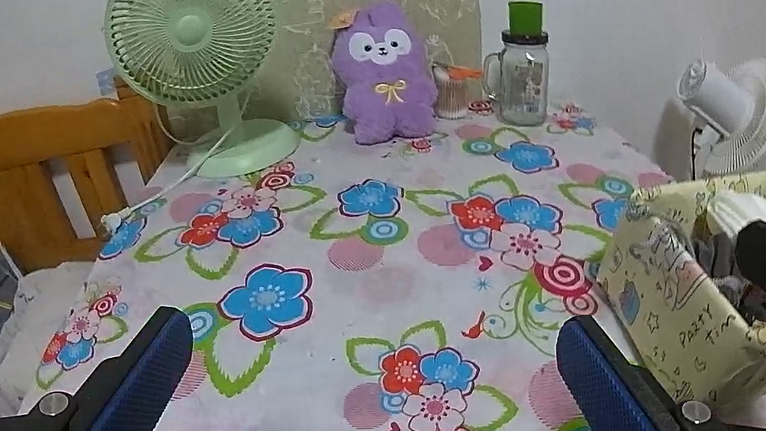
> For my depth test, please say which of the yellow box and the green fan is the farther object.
the green fan
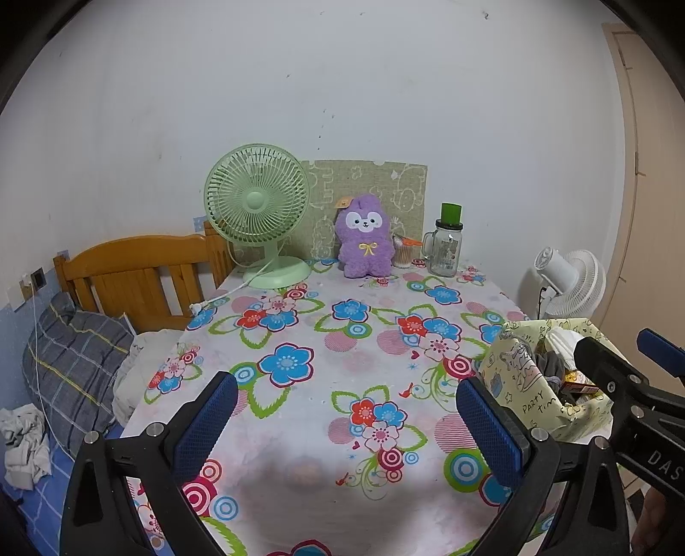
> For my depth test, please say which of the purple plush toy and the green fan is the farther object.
the purple plush toy
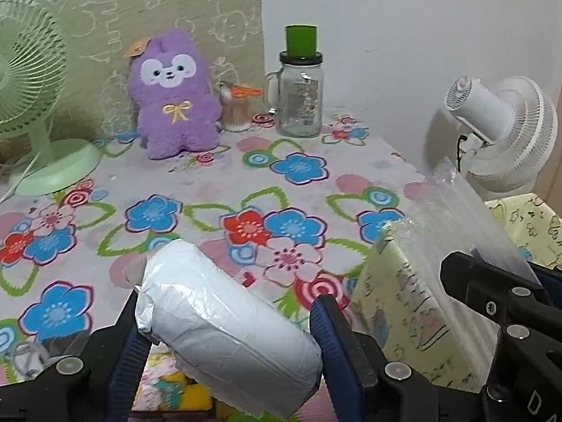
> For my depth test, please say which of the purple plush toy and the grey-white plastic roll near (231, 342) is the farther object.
the purple plush toy
